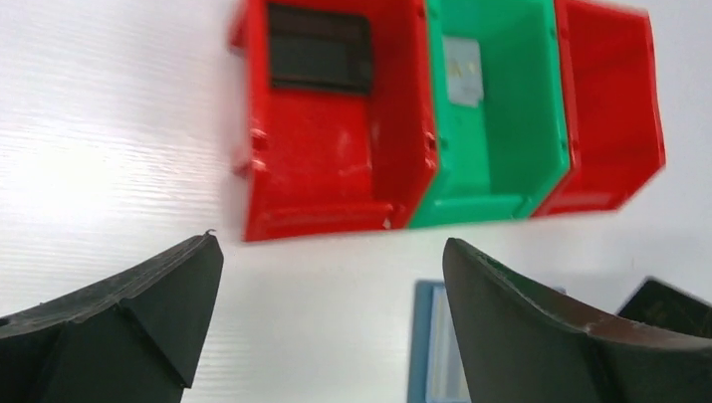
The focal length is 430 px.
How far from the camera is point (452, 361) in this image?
0.364 meters

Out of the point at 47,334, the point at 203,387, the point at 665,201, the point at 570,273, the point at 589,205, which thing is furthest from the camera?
the point at 665,201

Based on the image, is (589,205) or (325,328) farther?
(589,205)

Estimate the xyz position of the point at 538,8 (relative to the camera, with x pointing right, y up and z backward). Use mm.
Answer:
(142, 151, -337)

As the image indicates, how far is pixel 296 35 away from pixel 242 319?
8.02 inches

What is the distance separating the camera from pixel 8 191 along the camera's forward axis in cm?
24.5

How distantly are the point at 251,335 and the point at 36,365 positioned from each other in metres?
0.251

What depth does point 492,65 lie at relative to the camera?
1.265 feet

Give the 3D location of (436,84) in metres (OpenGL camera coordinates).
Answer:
(0.053, 0.077, -0.285)

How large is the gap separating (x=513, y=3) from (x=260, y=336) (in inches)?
12.31

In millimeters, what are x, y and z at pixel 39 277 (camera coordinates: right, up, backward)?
(-189, -45, -250)

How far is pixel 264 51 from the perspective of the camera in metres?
0.238

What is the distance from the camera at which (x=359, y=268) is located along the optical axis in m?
0.339

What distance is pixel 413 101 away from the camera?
28.8 cm

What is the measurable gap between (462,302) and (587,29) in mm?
364

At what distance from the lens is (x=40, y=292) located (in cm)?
25.0

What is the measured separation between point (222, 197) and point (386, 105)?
13.5cm

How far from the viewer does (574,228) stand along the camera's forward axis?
443 millimetres

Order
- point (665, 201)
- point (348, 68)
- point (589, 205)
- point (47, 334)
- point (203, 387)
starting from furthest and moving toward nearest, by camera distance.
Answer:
1. point (665, 201)
2. point (589, 205)
3. point (348, 68)
4. point (203, 387)
5. point (47, 334)

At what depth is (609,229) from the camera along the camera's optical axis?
1.529 ft

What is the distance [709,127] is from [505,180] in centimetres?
37.1

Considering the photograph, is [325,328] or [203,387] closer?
[203,387]

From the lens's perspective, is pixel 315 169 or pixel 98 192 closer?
pixel 98 192
